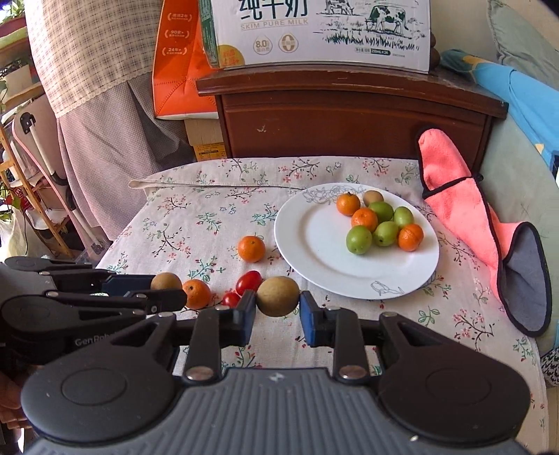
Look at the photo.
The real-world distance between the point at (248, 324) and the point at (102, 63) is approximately 23.6 inches.
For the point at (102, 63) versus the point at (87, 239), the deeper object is the point at (87, 239).
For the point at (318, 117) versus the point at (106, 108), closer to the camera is the point at (318, 117).
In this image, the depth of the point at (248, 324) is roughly 4.1 inches.
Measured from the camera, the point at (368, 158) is 14.5 inches away.
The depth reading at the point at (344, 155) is 15.5 inches.
